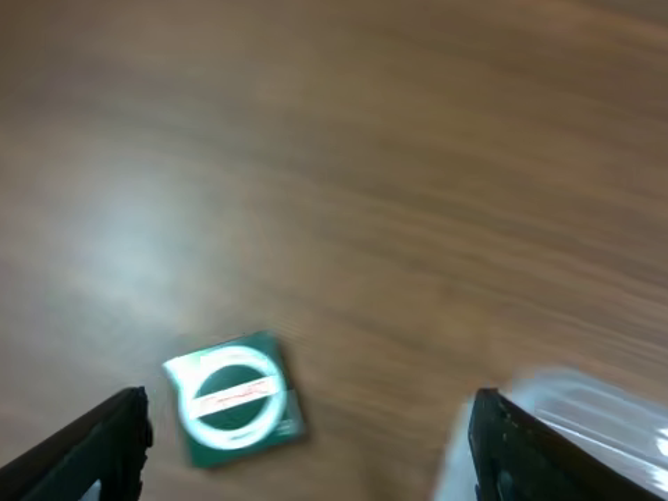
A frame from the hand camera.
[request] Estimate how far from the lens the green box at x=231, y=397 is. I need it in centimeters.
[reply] The depth is 25.5 centimeters.
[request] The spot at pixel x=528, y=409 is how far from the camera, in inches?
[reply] It's 11.4 inches away.
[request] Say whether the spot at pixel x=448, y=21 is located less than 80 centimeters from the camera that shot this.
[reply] yes
